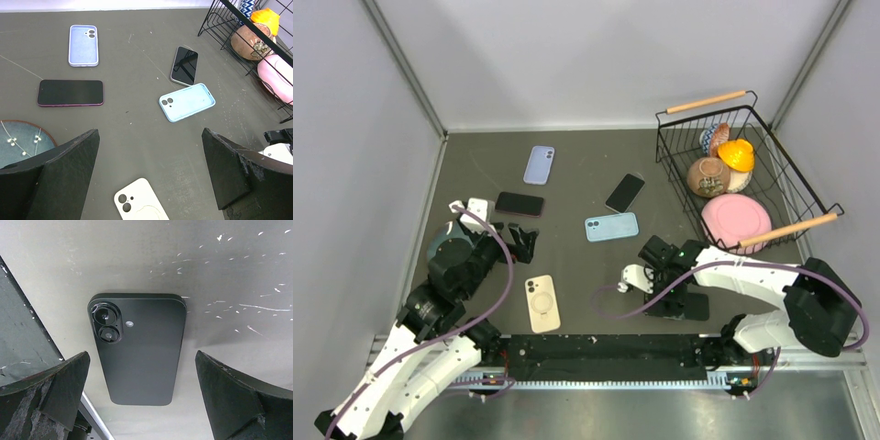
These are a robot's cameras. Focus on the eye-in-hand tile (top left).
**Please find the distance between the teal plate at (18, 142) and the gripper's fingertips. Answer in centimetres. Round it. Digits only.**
33

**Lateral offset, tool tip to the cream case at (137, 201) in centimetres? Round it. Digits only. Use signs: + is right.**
-2

